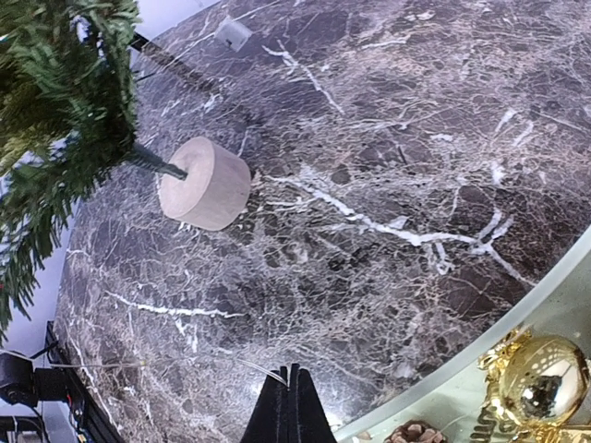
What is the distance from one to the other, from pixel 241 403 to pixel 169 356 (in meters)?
0.106

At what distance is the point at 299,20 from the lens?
316 mm

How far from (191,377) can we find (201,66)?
40.1cm

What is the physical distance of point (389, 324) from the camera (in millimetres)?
187

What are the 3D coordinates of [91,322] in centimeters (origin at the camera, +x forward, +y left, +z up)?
(41.9, 31.0, -15.9)

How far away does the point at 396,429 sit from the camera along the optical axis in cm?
14.3

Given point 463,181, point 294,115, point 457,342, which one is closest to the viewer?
point 457,342

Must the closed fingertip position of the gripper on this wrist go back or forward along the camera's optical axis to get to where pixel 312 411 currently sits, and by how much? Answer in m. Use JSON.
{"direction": "back", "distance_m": 0.027}

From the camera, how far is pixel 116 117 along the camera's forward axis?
159 millimetres

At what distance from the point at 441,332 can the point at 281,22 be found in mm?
367

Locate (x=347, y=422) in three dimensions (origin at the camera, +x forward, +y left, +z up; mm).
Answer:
(182, -41, -135)

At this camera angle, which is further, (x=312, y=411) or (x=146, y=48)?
(x=146, y=48)

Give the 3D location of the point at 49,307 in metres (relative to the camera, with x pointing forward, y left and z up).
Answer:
(0.574, 0.553, -0.199)

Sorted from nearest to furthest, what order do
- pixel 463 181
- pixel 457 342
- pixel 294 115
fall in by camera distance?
pixel 457 342 < pixel 463 181 < pixel 294 115

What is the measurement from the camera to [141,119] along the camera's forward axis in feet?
1.578

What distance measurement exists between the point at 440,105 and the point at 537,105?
0.240ft

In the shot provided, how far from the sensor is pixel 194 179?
259mm

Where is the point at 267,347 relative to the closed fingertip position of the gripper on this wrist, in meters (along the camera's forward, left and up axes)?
(0.139, 0.016, -0.046)

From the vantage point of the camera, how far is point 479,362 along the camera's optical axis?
144 mm

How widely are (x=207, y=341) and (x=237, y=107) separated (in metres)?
0.244

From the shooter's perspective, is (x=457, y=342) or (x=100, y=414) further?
(x=100, y=414)

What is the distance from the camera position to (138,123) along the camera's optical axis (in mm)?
485

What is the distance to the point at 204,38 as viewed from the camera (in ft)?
1.442

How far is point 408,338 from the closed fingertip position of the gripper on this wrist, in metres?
0.114

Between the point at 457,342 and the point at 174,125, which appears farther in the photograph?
the point at 174,125

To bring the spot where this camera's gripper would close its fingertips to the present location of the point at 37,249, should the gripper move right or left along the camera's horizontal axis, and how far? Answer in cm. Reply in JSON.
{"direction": "left", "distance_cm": 13.6}

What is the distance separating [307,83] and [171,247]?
224 millimetres
